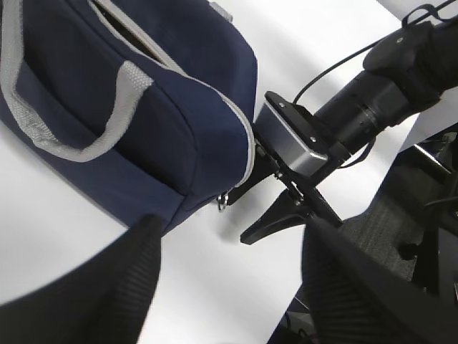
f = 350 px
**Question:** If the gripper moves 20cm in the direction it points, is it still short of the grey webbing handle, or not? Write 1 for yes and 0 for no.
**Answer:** 0

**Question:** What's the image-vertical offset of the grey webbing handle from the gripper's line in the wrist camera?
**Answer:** 6.2cm up.

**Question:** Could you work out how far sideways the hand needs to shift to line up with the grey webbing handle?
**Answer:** 12.9cm to the left.

